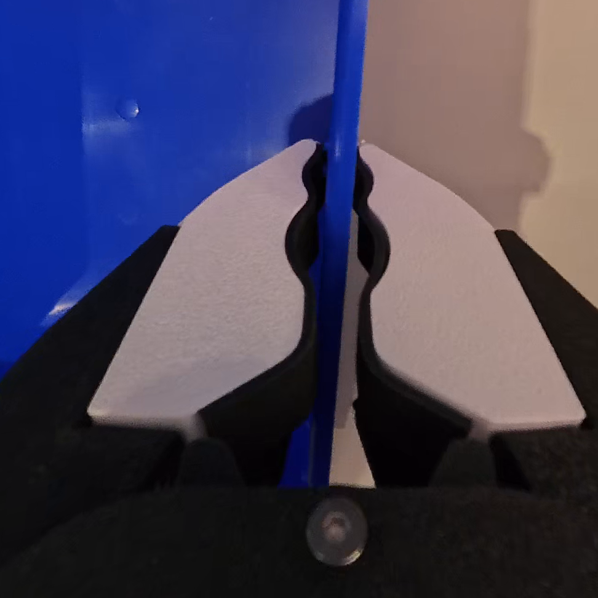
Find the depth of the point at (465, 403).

0.068 m

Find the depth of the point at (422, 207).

0.096 m

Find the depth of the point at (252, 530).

0.056 m

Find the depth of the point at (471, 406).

0.068 m

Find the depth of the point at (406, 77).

0.170 m

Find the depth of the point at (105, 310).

0.082 m

